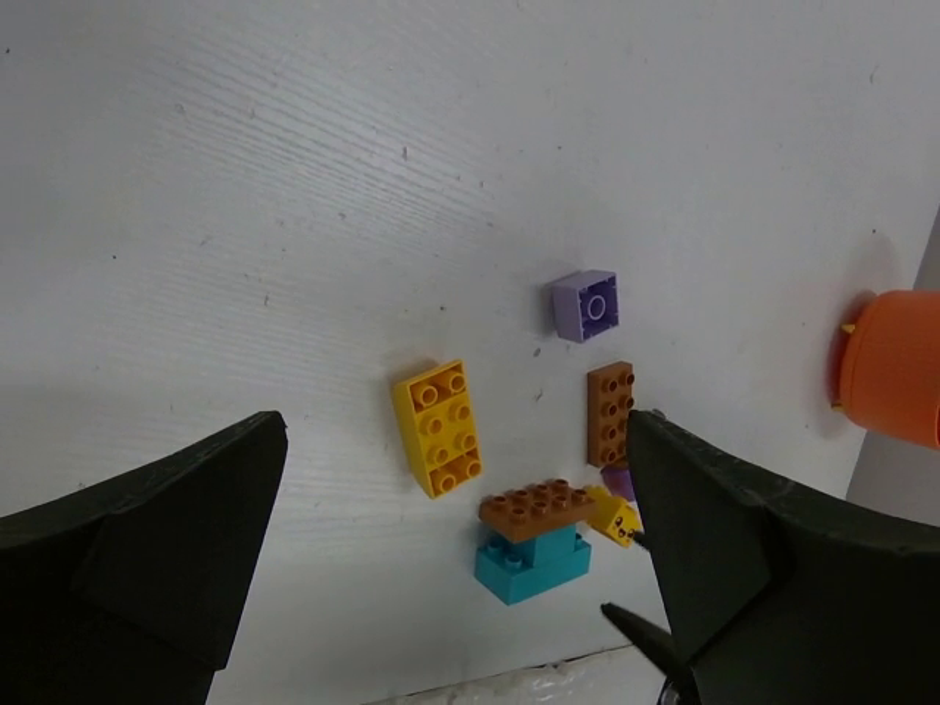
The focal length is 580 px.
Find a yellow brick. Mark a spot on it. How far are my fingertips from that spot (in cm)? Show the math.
Where the fingertips would meet: at (451, 423), depth ≈ 14.9 cm
Yellow brick: at (438, 426), depth ≈ 26.8 cm
Ahead = object depth − fingertip depth = 26.8 − 14.9 = 11.9 cm
Right of the fingertips ≈ -1.1 cm
Down from the fingertips ≈ 1.4 cm
Total distance = √(ahead² + right² + down²) = √(11.9² + (-1.1)² + 1.4²) = 12.0 cm
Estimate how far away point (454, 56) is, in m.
0.25
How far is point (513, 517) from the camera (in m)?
0.31
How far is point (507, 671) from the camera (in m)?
0.37
